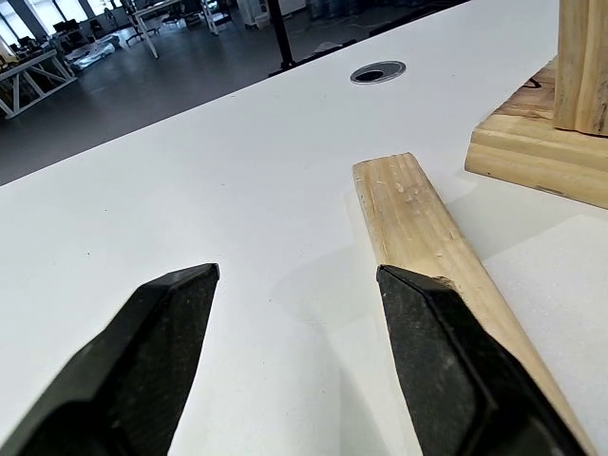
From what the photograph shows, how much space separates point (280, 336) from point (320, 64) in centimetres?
39.2

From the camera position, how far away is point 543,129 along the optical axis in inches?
5.88

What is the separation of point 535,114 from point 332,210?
12.4 centimetres

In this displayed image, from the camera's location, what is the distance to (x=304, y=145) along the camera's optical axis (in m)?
0.255

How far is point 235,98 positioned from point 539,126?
346 millimetres

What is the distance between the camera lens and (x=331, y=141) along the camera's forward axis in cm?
25.0

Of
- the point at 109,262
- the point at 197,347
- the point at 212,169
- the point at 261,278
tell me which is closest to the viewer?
the point at 197,347

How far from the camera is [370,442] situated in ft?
0.334

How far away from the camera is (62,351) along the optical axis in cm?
16.4

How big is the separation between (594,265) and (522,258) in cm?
2.6

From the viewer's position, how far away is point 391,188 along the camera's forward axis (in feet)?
0.532

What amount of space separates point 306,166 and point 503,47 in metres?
0.255

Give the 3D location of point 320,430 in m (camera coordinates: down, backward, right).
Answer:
(0.068, -0.108, 0.006)

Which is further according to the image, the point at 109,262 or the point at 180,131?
the point at 180,131

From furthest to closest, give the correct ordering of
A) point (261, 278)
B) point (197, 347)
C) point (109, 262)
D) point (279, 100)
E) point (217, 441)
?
point (279, 100), point (109, 262), point (261, 278), point (217, 441), point (197, 347)

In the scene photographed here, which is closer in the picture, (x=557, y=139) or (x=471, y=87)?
(x=557, y=139)

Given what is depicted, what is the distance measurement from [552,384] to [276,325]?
0.104 meters

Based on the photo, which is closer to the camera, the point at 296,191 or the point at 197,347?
the point at 197,347

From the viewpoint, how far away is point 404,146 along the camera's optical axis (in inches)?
8.55

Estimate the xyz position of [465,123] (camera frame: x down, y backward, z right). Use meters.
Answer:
(-0.094, -0.218, 0.122)

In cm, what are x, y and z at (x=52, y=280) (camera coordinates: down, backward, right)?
(2.3, -21.1, -18.4)

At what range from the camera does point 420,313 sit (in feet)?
0.229

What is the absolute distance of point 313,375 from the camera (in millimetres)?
122
